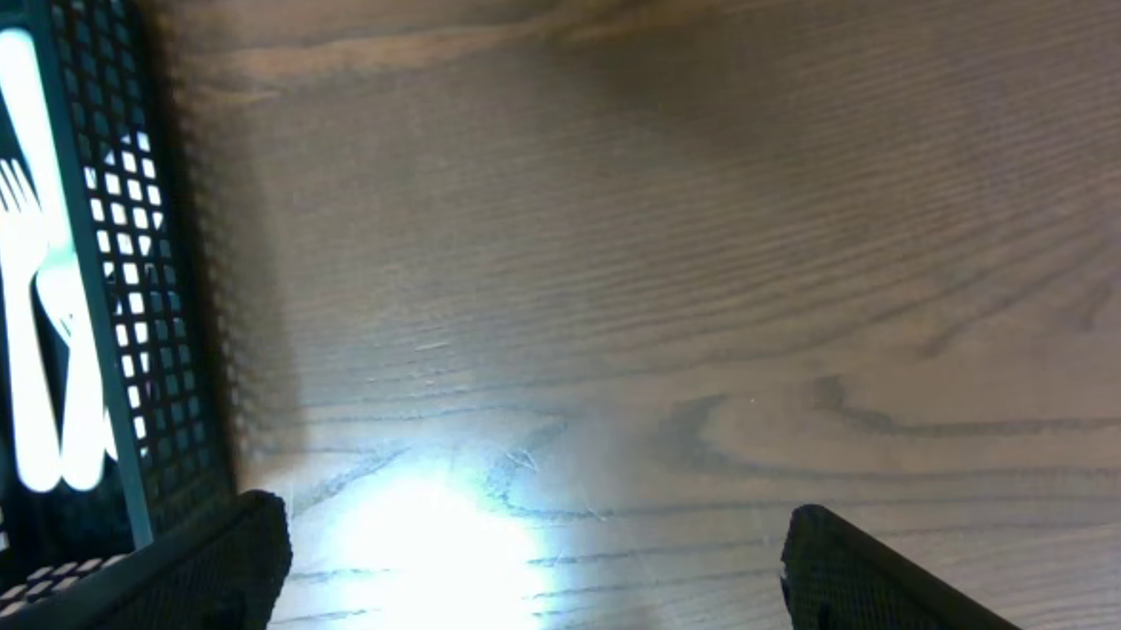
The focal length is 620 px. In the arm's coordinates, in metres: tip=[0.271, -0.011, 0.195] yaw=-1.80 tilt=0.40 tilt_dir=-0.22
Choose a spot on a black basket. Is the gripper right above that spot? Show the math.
Black basket: at (10, 531)
Going straight down, the gripper lands at: (535, 381)
Offset right in the image ≈ -0.252 m
Offset up in the image ≈ -0.072 m
Image right, in the arm's axes = (cos(yaw), sin(yaw)) = (cos(-1.80), sin(-1.80)) = (-0.227, -0.974)
Image up, in the arm's axes = (-sin(yaw), cos(yaw)) = (0.974, -0.227)
Move = offset right × image right + offset up × image up = -0.252 × (-0.227, -0.974) + (-0.072) × (0.974, -0.227) = (-0.013, 0.262) m
New position = tip + move = (0.271, -0.011) + (-0.013, 0.262) = (0.258, 0.251) m
Length of the move = √((-0.013)² + 0.262²) = 0.262 m
Lined up (within 0.02 m)? 0.262 ≥ 0.02, so no
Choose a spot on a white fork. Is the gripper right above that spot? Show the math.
White fork: at (14, 206)
Going straight down, the gripper lands at: (535, 381)
Offset right in the image ≈ -0.246 m
Offset up in the image ≈ 0.083 m
Image right, in the arm's axes = (cos(yaw), sin(yaw)) = (cos(-1.80), sin(-1.80)) = (-0.227, -0.974)
Image up, in the arm's axes = (-sin(yaw), cos(yaw)) = (0.974, -0.227)
Move = offset right × image right + offset up × image up = -0.246 × (-0.227, -0.974) + 0.083 × (0.974, -0.227) = (0.137, 0.221) m
New position = tip + move = (0.271, -0.011) + (0.137, 0.221) = (0.408, 0.210) m
Length of the move = √(0.137² + 0.221²) = 0.260 m
Lined up (within 0.02 m)? 0.260 ≥ 0.02, so no
